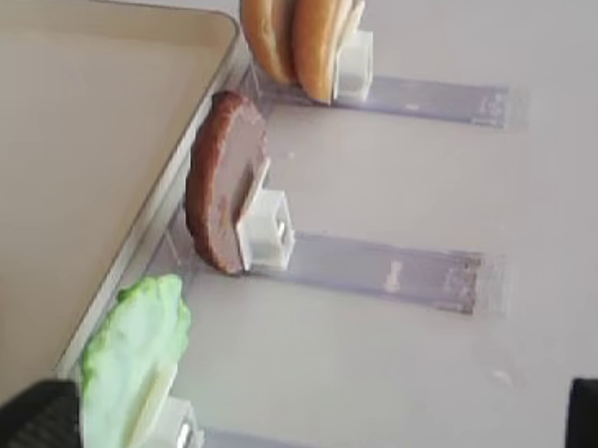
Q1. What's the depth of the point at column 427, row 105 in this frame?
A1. The point at column 427, row 105 sits about 20.2 in away.

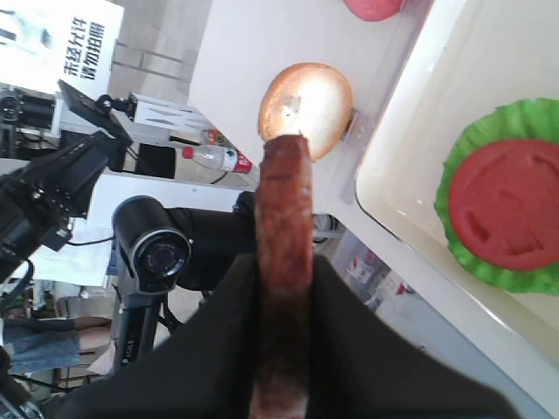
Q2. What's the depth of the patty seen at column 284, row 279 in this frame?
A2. The patty seen at column 284, row 279 sits about 4.0 in away.

